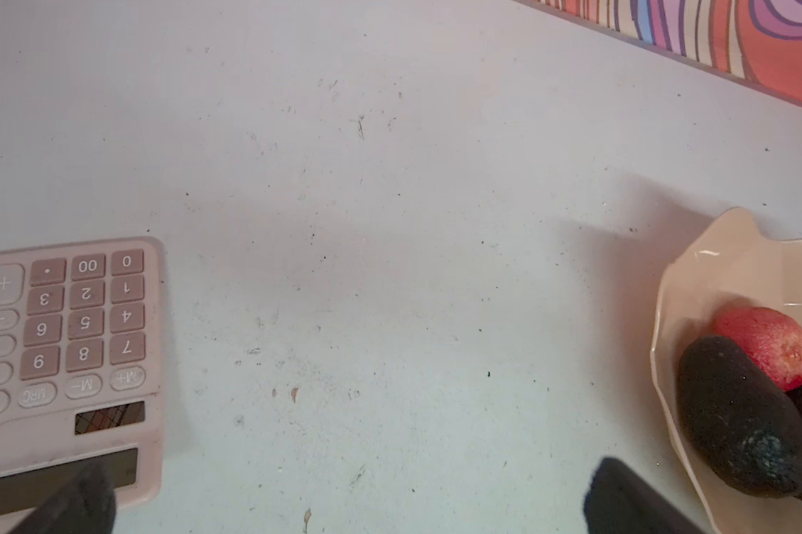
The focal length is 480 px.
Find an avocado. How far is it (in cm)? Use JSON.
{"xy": [737, 415], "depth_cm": 28.9}
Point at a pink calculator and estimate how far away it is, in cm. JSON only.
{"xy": [37, 368], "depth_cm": 25.1}
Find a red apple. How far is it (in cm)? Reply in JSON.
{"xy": [766, 332], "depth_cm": 32.6}
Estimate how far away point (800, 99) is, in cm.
55.5
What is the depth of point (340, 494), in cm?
27.7
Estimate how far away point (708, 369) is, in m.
0.312
